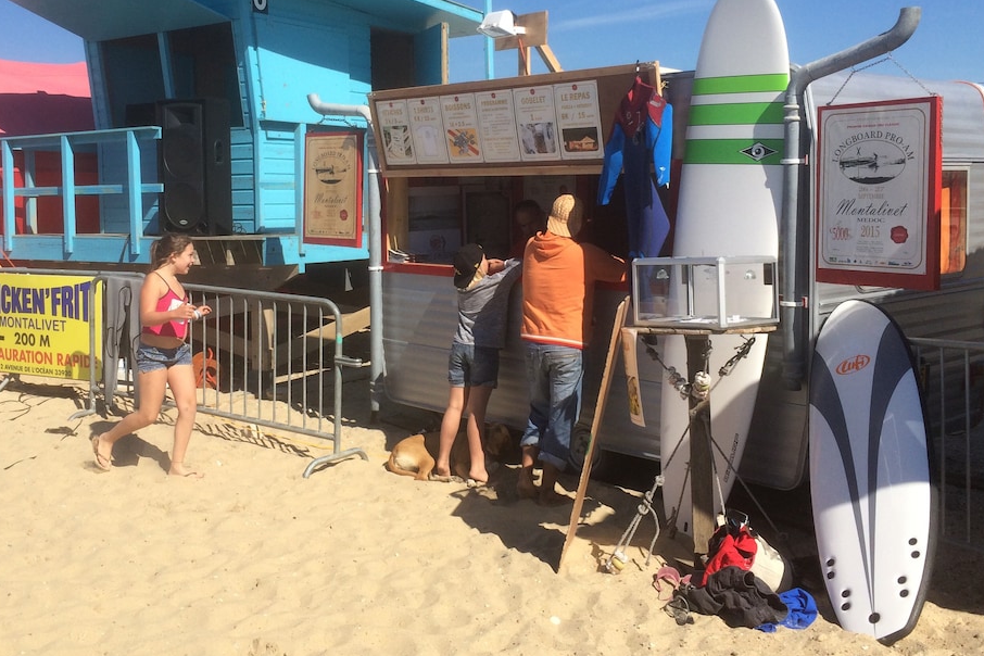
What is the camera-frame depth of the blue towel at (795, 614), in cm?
385.4
